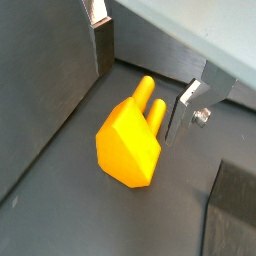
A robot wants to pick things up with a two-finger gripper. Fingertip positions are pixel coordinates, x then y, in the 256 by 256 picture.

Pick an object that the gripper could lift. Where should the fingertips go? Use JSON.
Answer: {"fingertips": [[93, 164], [153, 119]]}

